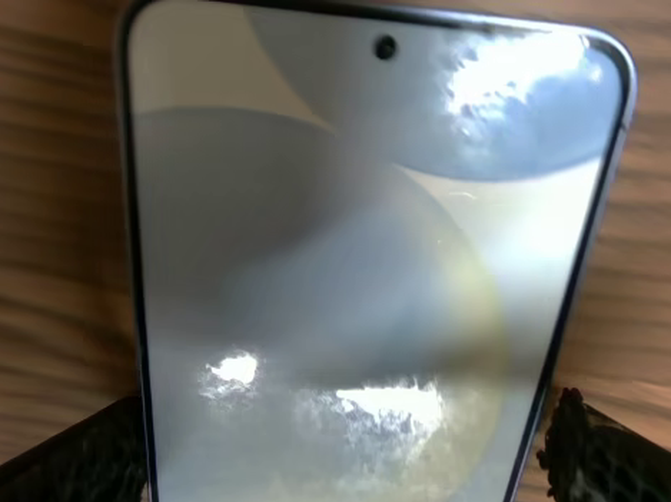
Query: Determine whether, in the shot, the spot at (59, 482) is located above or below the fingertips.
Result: below
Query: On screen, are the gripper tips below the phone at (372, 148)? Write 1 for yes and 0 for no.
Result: 1
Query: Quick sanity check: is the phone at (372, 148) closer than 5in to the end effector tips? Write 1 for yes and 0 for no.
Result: 1
